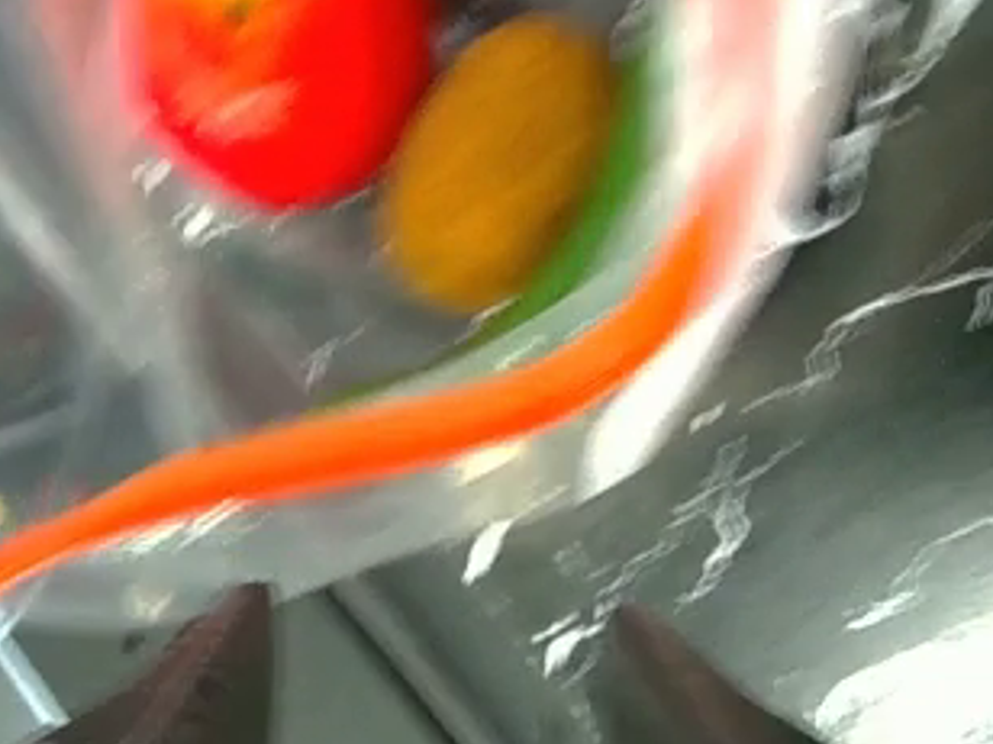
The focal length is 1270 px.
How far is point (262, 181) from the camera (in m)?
0.309
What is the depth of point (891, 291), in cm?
29.3
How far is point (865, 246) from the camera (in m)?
0.294
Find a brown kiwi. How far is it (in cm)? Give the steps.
Pixel: (494, 159)
Edge pixels: (422, 298), (572, 23)
Span in the image = √((572 - 422)² + (298 - 23)²) = 313 px
Physical span ≈ 7.2 cm
Distance from the camera = focal length · physical span / span in the image = 1270 · 7.2 / 313 = 29.2 cm
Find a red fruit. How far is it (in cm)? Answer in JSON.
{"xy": [253, 37], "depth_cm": 29.5}
